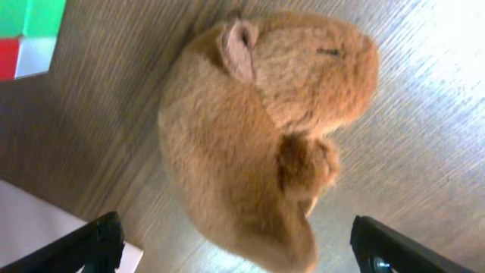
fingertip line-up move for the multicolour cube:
left 106 millimeters, up 74 millimeters
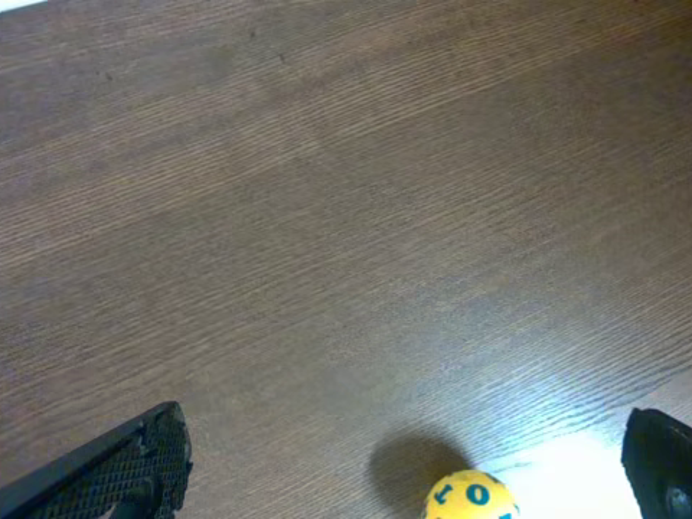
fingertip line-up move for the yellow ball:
right 34 millimeters, down 179 millimeters
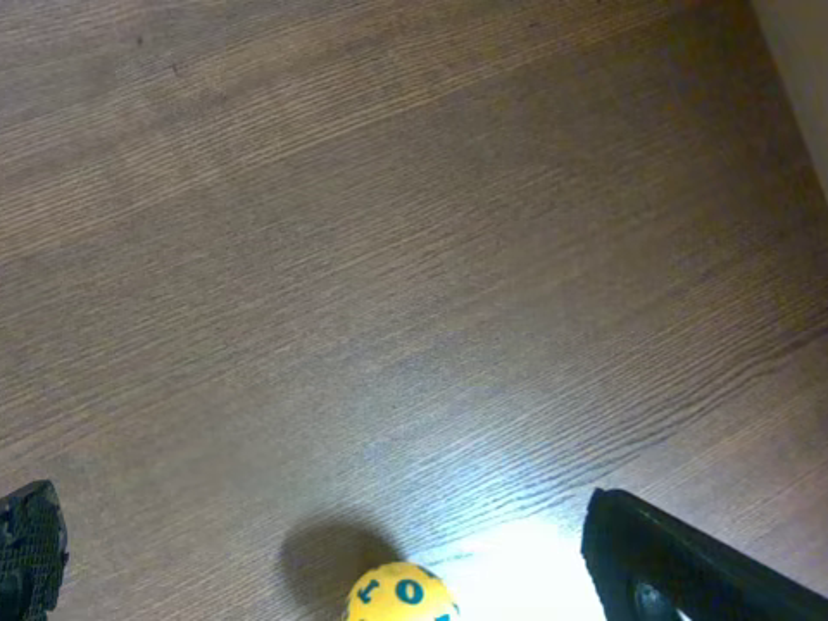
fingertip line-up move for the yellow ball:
right 36 millimeters, down 192 millimeters
